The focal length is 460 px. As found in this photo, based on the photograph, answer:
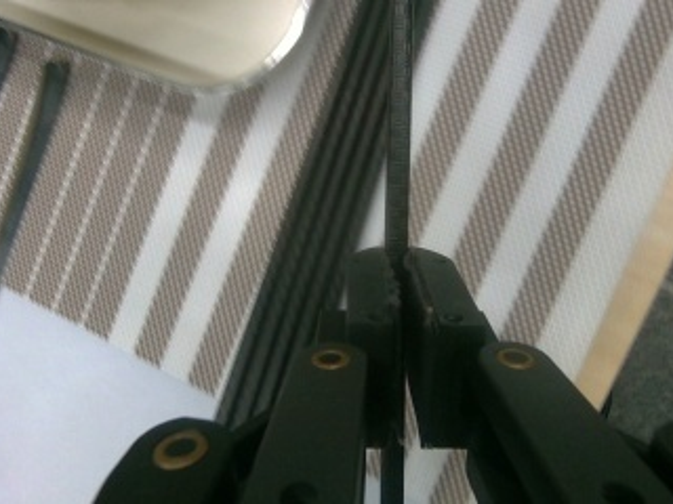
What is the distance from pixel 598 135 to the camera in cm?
13.7

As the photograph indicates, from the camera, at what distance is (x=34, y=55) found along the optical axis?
0.175 meters

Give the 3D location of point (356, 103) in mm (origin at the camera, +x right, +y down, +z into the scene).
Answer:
(7, -48, 147)

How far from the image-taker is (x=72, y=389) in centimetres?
17.2

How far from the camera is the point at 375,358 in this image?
7.6cm

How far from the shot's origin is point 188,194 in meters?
0.163

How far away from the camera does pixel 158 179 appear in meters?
0.165

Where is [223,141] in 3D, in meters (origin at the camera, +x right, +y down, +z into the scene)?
(-0.039, -0.038, 0.160)

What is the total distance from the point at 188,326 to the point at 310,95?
0.297ft

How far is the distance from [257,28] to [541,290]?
12.8 centimetres

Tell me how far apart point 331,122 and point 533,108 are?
0.210 ft

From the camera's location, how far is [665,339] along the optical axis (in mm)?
705

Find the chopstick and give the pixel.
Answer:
[396,127]

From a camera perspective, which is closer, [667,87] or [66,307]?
[667,87]

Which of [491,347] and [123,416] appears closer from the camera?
[491,347]

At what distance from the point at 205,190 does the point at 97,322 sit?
64 millimetres

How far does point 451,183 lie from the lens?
0.145 metres
